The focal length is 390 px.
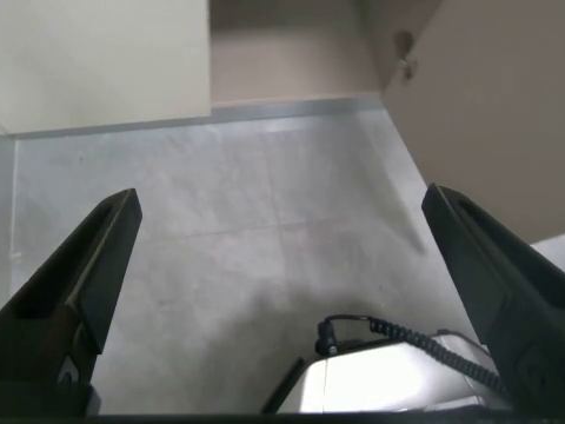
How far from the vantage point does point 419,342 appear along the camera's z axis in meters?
0.545

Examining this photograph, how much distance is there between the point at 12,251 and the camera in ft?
2.320

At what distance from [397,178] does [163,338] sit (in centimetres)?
61.1

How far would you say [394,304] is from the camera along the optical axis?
807mm

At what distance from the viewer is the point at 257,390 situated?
2.319 ft

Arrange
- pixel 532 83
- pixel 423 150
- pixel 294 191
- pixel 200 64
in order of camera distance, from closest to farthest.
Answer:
pixel 532 83, pixel 200 64, pixel 423 150, pixel 294 191

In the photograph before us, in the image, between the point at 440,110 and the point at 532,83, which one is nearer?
the point at 532,83

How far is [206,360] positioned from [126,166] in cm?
43.3

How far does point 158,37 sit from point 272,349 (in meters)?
0.570

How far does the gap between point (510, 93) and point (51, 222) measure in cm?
81.8

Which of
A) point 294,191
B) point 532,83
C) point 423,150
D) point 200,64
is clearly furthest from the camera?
point 294,191

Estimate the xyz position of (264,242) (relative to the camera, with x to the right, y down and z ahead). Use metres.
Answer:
(-0.040, 0.063, 0.809)

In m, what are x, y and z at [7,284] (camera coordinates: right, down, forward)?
(-0.512, 0.135, 0.682)

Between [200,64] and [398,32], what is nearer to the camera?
[200,64]

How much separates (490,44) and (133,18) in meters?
0.497

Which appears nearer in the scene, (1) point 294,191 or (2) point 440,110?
(2) point 440,110

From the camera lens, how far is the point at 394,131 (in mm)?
957

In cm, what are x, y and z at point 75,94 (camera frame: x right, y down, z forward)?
(-34.8, -19.7, 63.0)

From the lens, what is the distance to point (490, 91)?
1.902 feet

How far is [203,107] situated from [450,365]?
23.53 inches

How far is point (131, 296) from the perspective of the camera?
0.722 m

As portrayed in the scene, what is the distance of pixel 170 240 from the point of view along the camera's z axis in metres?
0.777

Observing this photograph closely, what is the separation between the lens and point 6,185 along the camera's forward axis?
2.344 feet
